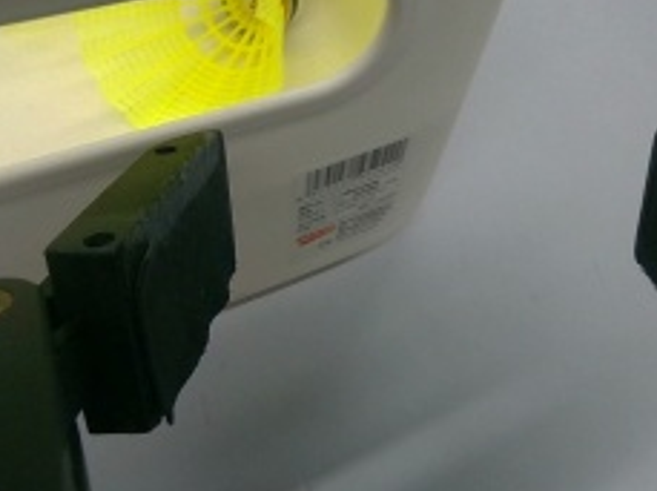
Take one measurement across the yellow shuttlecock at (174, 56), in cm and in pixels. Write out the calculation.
Real size ~ 6.7 cm
Endpoints: (94, 73), (282, 34)
Size in the image = sqrt((282 - 94)**2 + (73 - 34)**2) = 192 px
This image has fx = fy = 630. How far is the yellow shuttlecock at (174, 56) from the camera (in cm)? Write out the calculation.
Depth = focal length * real size / size in the image = 630 * 6.7 / 192 = 22.0 cm
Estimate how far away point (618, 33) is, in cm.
27.7
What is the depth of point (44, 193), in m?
0.10
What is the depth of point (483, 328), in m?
0.18
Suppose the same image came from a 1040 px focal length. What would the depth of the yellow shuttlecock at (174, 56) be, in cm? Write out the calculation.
Depth = focal length * real size / size in the image = 1040 * 6.7 / 192 = 36.3 cm
